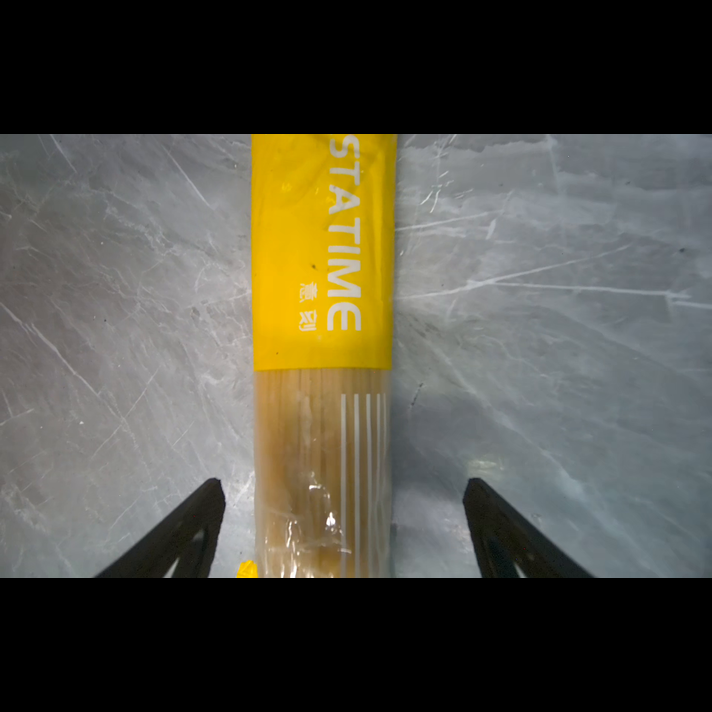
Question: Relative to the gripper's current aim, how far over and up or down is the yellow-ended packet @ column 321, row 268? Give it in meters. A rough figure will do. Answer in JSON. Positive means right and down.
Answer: {"right_m": -0.01, "down_m": -0.07}

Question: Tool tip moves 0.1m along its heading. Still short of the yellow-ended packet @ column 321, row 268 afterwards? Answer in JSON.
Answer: {"estimate": false}

